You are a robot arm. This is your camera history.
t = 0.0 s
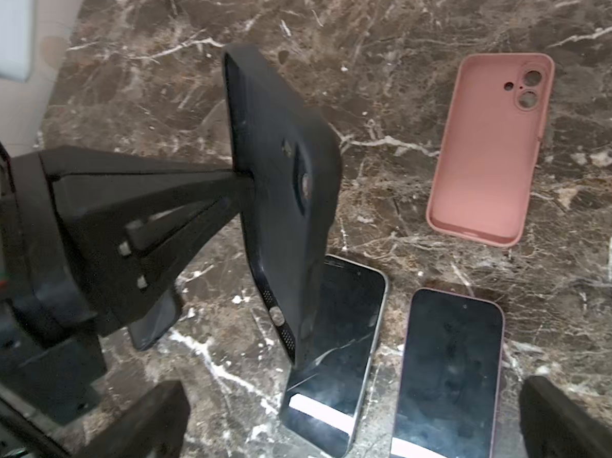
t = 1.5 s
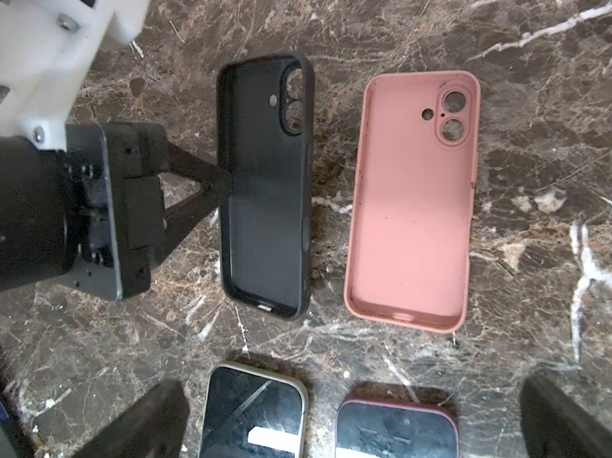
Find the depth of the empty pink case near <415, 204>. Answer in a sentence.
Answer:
I'd say 9in.
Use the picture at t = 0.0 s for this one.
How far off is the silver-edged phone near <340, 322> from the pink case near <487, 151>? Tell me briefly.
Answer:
roughly 7in
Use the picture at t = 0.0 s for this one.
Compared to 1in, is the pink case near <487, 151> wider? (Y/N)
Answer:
Y.
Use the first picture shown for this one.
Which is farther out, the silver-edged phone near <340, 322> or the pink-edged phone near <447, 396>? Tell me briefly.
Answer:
The silver-edged phone.
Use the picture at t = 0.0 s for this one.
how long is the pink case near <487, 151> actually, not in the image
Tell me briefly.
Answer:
6in.
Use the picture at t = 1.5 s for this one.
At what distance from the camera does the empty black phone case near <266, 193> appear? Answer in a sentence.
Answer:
That's 9in.
